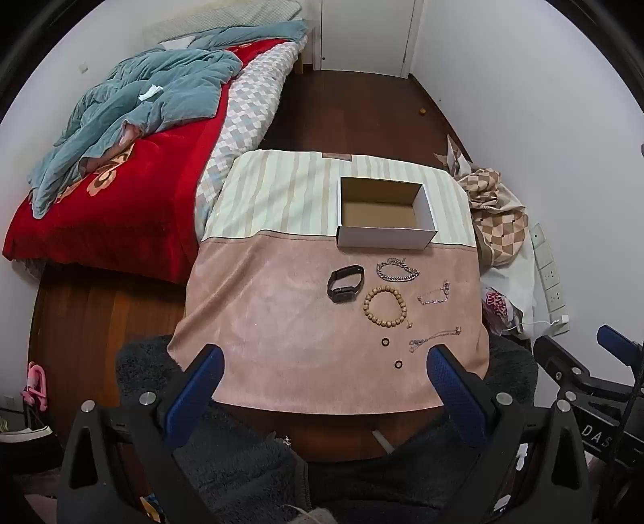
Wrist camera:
Estimate the distance from the camera to the surface at [309, 337]. Report lengths in m. No need to be exact. 0.40 meters.
Compared to the surface at [196, 236], how much farther from the lens is the surface at [327, 69] (m)? No need to be exact. 1.25 meters.
Compute the depth of the surface at [237, 274] in camera coordinates. Report lengths in m. No need to be exact. 0.42 meters.
Depth check: is the surface at [240, 229] in front of the surface at [318, 147] from the camera's point of view? (yes/no) Yes.
Depth reading at the surface at [246, 172] (m)? No need to be exact. 0.54 meters.
Compute the norm of the vector from the surface at [309, 337] to the surface at [318, 147]. Report lengths in m. No need to be exact. 1.16 meters.
